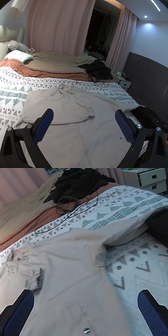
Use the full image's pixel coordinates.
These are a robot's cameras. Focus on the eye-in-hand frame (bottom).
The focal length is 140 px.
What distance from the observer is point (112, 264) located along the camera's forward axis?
373mm

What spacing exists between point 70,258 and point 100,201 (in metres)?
0.47

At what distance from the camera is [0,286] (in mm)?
531

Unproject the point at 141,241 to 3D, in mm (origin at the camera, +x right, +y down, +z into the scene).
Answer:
(168, -32, 396)

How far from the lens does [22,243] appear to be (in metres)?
0.78

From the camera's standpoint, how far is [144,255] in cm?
35.1

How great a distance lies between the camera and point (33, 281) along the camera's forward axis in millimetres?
456

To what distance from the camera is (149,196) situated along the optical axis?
62.1 cm

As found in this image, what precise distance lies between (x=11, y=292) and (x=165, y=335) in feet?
1.73

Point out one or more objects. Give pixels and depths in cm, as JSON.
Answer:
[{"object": "nightstand", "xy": [147, 179], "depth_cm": 128.2}]

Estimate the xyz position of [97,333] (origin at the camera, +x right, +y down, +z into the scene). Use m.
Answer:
(0.025, 0.158, 0.244)

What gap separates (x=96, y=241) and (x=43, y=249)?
0.860ft

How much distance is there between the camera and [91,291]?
333mm

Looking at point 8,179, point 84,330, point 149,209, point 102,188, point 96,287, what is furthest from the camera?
point 8,179

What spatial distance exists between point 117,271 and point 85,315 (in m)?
0.13

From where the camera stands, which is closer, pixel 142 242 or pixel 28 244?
pixel 142 242

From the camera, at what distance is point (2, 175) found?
1.25 m

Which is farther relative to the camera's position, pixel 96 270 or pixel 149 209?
pixel 149 209
